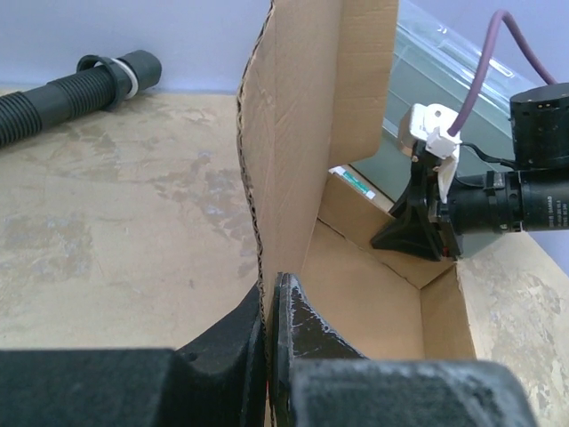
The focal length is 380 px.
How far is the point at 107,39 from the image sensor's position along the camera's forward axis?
0.538m

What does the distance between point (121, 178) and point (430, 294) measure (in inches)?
15.24

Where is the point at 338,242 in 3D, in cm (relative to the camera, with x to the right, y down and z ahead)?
(6.3, 3.4, 44.5)

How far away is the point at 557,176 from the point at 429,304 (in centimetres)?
19.4

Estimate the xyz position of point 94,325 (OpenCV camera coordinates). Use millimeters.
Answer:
(-168, 99, 341)

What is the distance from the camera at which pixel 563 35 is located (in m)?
0.656

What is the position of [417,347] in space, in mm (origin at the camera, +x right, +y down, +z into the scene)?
(145, 146, 407)

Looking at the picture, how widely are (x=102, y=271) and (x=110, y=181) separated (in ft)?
0.401

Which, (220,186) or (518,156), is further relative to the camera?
(220,186)

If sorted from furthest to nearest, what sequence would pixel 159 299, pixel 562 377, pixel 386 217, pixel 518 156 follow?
1. pixel 562 377
2. pixel 386 217
3. pixel 159 299
4. pixel 518 156

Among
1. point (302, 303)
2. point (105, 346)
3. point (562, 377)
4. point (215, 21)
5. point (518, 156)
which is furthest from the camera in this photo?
point (215, 21)

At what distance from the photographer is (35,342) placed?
1.043 feet

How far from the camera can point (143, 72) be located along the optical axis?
1.777 feet

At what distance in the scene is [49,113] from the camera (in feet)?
1.460

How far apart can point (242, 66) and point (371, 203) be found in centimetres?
39.1

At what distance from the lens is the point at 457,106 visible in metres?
0.484

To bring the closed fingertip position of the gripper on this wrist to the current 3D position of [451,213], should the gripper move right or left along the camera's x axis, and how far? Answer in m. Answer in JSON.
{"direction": "right", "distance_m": 0.151}

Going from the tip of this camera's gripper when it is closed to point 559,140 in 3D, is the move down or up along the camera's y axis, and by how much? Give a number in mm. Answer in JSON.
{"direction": "up", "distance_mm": 82}

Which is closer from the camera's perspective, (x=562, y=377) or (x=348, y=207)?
(x=348, y=207)

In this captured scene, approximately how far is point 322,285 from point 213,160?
243mm

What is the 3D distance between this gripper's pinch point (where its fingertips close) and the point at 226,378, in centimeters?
9.4

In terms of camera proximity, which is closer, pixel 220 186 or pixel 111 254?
pixel 111 254

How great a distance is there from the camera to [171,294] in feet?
1.263

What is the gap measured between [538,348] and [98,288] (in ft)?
1.832

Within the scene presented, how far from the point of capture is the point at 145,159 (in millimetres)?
493

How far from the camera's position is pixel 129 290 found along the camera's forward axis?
0.373 metres

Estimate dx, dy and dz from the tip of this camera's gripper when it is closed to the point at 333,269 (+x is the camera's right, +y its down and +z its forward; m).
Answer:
(0.056, 0.037, 0.271)
